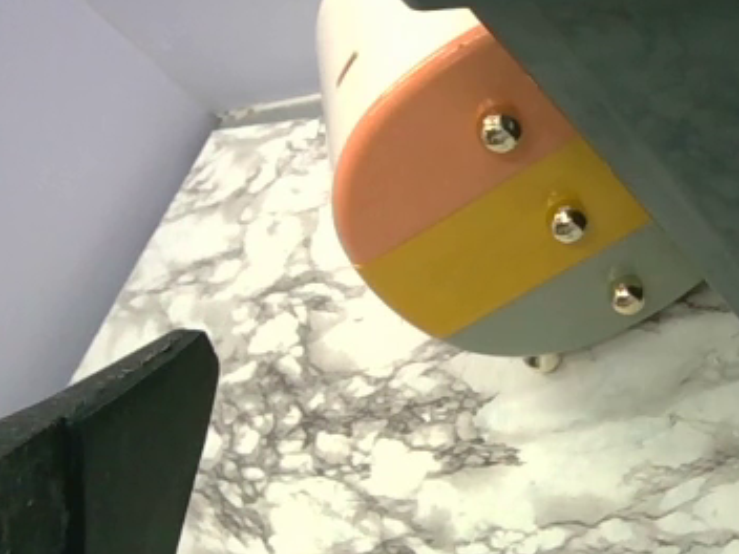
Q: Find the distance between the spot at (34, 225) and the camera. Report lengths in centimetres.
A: 98.7 cm.
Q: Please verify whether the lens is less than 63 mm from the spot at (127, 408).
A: No.
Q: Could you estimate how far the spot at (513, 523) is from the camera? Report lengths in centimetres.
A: 56.0 cm.
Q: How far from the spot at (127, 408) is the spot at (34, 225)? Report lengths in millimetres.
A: 919 mm.
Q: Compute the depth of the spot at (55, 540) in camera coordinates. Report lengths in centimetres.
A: 10.5 cm.
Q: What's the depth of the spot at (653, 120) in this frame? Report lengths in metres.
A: 0.294 m.
